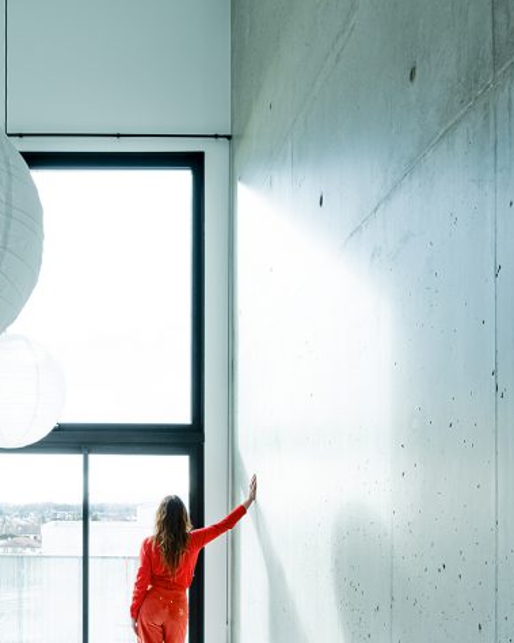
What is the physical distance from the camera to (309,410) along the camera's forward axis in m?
4.45

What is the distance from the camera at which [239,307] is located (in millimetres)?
6727

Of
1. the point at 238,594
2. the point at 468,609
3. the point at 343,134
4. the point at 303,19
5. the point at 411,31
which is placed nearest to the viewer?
the point at 468,609

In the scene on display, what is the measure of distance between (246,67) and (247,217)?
2.54ft

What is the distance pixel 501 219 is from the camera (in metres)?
2.39

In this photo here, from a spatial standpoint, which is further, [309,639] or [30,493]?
[30,493]

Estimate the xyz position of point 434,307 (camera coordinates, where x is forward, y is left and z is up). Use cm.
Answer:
(283, -39, 3)

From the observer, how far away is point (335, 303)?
399 centimetres

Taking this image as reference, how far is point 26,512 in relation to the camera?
23.1 ft

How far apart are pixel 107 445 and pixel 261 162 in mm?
2056

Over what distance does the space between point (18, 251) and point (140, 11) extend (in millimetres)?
5002

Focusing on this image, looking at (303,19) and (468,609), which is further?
(303,19)

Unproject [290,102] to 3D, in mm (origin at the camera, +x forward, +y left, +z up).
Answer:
(4908, -132, 853)

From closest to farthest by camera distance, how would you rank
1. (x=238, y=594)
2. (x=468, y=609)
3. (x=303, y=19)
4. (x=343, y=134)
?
(x=468, y=609) → (x=343, y=134) → (x=303, y=19) → (x=238, y=594)

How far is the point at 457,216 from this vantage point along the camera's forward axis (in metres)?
2.66

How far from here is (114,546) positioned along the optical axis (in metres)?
7.03

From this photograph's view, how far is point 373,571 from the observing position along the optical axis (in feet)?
11.3

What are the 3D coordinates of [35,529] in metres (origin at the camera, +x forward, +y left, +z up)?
(7.02, 1.24, -1.16)

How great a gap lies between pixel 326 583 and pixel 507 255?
2.04 m

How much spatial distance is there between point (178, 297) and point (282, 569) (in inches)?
96.9

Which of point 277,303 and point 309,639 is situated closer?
point 309,639

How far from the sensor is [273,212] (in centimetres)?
546

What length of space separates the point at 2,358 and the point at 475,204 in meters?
3.84
